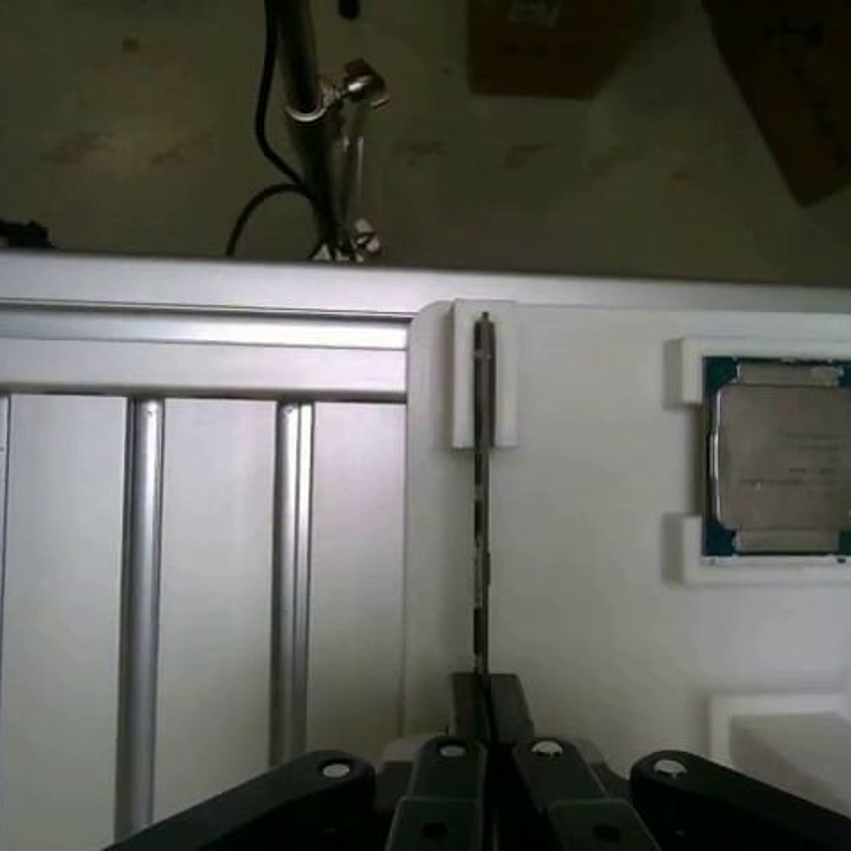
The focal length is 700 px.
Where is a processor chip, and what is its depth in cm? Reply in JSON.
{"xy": [786, 421], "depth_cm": 17.9}
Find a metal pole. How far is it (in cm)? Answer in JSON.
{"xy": [314, 140], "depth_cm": 39.7}
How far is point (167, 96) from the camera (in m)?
1.030
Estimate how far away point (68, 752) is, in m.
0.181
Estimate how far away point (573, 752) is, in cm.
10.8
